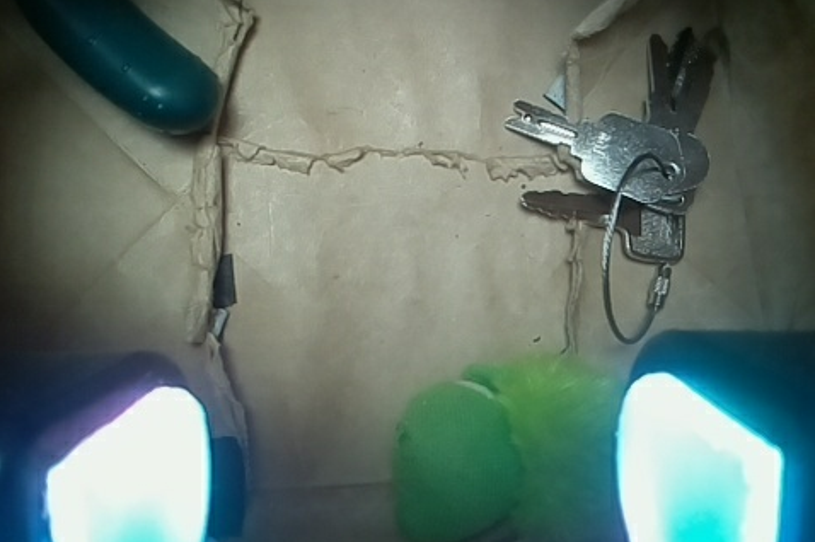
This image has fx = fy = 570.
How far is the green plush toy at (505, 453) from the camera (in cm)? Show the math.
True size ≈ 3.5 cm
Endpoints: (503, 366), (507, 519)
Size in the image = √((507 − 503)² + (519 − 366)²) = 153 px
Depth = focal length × true size ÷ size in the image = 570 × 3.5 ÷ 153 = 13.0 cm
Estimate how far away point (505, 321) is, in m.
0.161
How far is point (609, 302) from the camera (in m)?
0.163
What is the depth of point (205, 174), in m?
0.158
